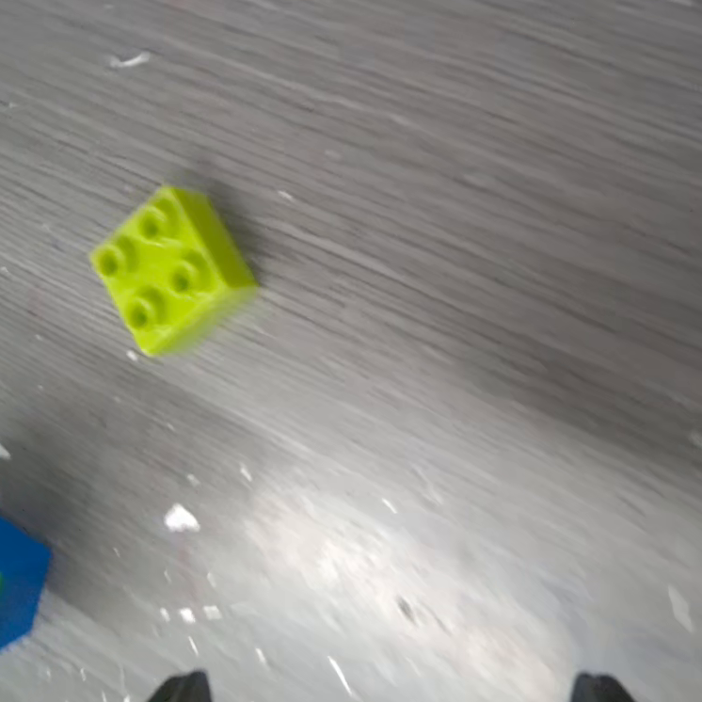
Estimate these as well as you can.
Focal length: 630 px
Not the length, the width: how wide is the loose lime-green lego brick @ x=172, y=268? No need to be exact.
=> 4 cm
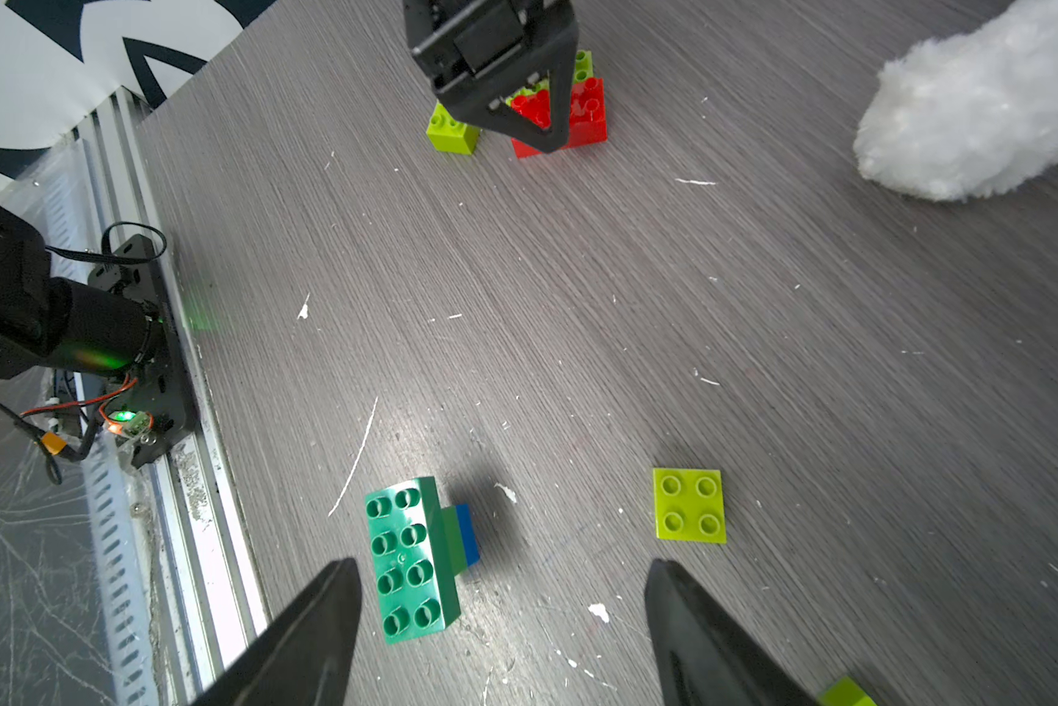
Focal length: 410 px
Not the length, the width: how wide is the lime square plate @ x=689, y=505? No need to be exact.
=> 3 cm
